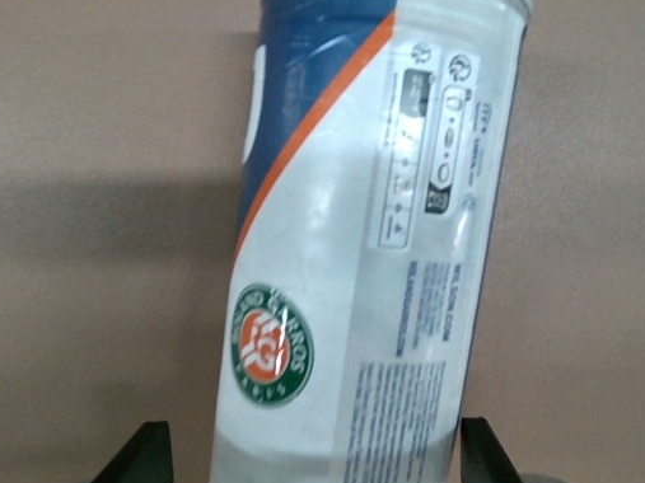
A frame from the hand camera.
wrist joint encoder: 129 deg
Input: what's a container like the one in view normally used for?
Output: Holding tennis balls
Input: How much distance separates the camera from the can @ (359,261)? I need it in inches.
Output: 4.3 inches
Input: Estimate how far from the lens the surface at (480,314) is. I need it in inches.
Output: 7.3 inches
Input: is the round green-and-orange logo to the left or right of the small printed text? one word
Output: Left
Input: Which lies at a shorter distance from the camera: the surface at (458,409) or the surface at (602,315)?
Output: the surface at (458,409)
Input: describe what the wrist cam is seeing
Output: A blue, white and orange tube with a round Roland Garros logo and small printed text, against a plain brownish surface with dark gripper tips at the bottom edge.
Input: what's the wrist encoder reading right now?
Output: 129 degrees
